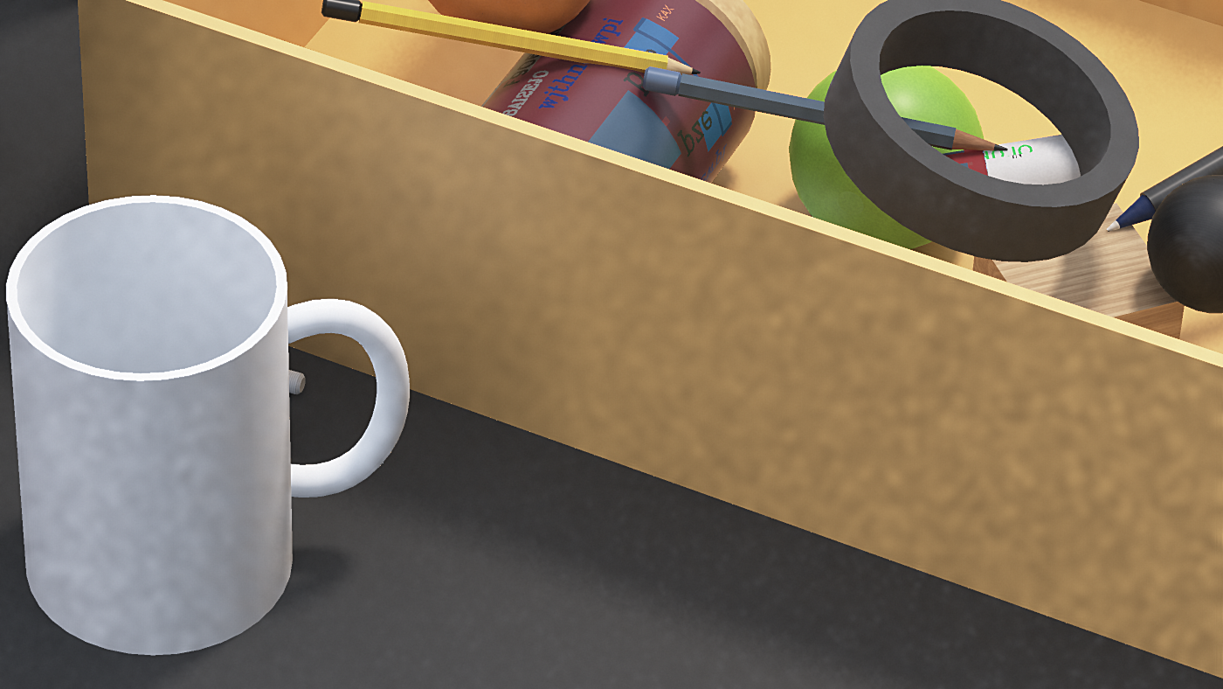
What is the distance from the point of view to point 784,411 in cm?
144.7

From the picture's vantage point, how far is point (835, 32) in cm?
165.4

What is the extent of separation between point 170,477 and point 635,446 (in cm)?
17.3

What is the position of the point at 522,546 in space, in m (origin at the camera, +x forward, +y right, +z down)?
(1.465, -0.027, 0.062)

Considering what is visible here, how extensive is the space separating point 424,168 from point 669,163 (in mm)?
93

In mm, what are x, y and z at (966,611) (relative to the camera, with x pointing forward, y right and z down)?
(1450, 108, 81)

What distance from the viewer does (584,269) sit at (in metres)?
1.45

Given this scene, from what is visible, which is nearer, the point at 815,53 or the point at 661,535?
the point at 661,535

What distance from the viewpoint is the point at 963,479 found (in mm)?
1430

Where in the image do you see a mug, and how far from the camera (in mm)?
[174, 452], 1372 mm

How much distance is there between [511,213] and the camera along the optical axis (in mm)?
1448

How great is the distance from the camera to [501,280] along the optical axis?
1467 millimetres

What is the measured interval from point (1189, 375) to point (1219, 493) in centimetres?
4.3

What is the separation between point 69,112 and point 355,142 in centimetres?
18.8

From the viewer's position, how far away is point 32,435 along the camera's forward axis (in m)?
1.39

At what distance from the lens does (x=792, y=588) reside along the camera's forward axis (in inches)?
57.30
